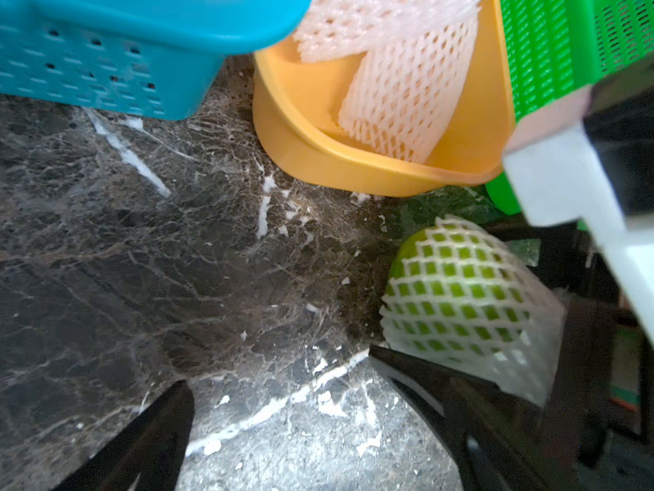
For this image, determine the depth of the marble @ x=106, y=290.
[A] 13 cm
[B] 7 cm
[C] 28 cm
A

Determine the left-right offset of the blue basket @ x=133, y=57 from the fingertips.
[A] 6 cm right
[B] 6 cm left
B

Would lining up on the green basket @ x=572, y=41 mean heading right?
[A] Yes
[B] No
A

How far ahead along the tool axis is the green basket @ x=572, y=41 from the TCP?
[A] 7 cm
[B] 29 cm
[C] 57 cm
[D] 15 cm
D

Project the fingertip-to-blue basket @ x=133, y=57 vector onto the approach axis: how long is it?
[A] 1 cm
[B] 5 cm
[C] 2 cm
B

by how far is the green basket @ x=572, y=41 above or below the gripper axis in the wrist cam image
[A] 11 cm up
[B] 11 cm down
A

